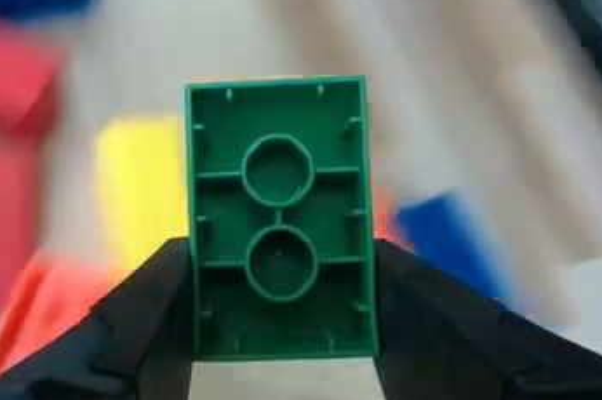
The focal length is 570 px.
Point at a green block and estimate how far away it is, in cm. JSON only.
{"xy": [282, 221], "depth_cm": 9.5}
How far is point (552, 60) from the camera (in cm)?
32.4
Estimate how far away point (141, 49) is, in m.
0.255
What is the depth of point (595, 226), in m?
0.276
